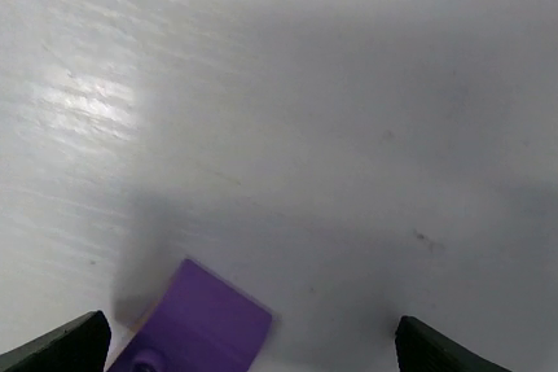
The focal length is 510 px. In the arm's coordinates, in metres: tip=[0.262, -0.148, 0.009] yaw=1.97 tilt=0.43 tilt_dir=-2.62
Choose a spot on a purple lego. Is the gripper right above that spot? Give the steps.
Purple lego: at (201, 337)
Where the gripper would land: (249, 322)
Gap right in the picture ~ -0.011 m
Gap up in the picture ~ 0.005 m, after correcting for the viewing angle (in raw pixels, the point is below the landing spot)
Picture right, in the arm's axes = (cos(yaw), sin(yaw)) = (cos(1.97), sin(1.97)) = (-0.389, 0.921)
Picture up, in the arm's axes = (-sin(yaw), cos(yaw)) = (-0.921, -0.389)
Move = gap right * picture right + gap up * picture up = -0.011 * (-0.389, 0.921) + 0.005 * (-0.921, -0.389) = (0.000, -0.012) m
Target = tip + move = (0.262, -0.148) + (0.000, -0.012) = (0.262, -0.160) m
Length of the move = sqrt(0.000**2 + (-0.012)**2) = 0.012 m
Lined up (within 0.02 m)? 0.012 < 0.02, so yes
